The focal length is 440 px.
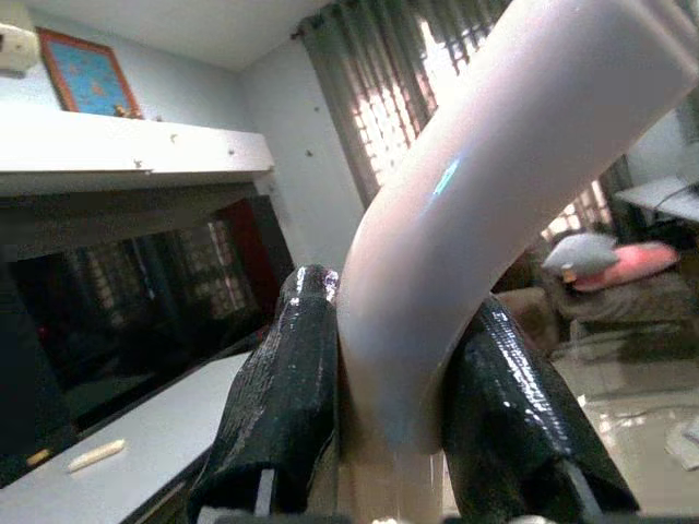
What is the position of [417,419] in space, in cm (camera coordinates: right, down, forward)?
(1.1, 2.6, 7.0)

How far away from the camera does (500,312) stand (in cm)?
7.2

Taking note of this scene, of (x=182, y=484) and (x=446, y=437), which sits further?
(x=182, y=484)

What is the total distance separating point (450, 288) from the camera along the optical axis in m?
0.06

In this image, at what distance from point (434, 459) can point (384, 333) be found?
0.089 ft

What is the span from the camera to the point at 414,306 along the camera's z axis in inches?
2.44

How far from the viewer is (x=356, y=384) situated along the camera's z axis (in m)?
0.07

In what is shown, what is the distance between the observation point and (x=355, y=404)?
0.07 meters

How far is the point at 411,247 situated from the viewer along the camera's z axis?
63 mm

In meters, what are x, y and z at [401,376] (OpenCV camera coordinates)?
(0.008, 0.018, 0.066)

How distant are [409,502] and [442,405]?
2.0 cm

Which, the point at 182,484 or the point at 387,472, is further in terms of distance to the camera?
the point at 182,484

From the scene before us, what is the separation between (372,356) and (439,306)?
0.041 ft

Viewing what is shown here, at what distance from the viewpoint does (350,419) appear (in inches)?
2.84

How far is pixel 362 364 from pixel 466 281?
20 millimetres

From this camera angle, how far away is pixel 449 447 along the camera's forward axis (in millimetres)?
72

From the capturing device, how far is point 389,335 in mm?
64

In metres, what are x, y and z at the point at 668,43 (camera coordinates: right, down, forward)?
(0.053, -0.036, 0.073)
